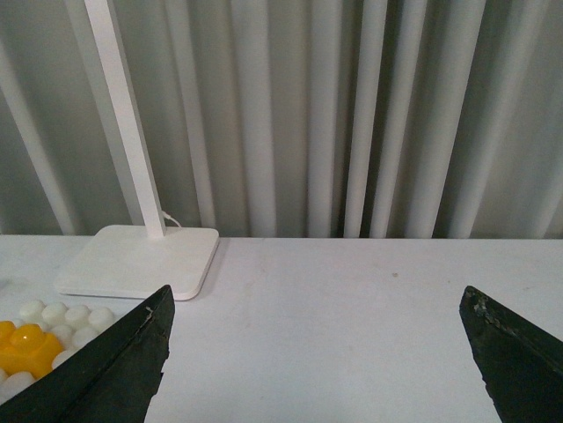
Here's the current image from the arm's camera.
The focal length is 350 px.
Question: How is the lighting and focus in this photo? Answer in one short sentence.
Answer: The lighting is soft and even, and the scene is mostly in clear focus.

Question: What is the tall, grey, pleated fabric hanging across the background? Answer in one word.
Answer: Curtain

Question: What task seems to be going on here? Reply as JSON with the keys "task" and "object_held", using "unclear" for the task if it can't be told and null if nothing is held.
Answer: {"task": "unclear", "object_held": null}

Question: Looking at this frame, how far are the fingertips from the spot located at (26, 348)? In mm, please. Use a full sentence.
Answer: The separation between the fingertips and the spot located at (26, 348) measures 374 mm.

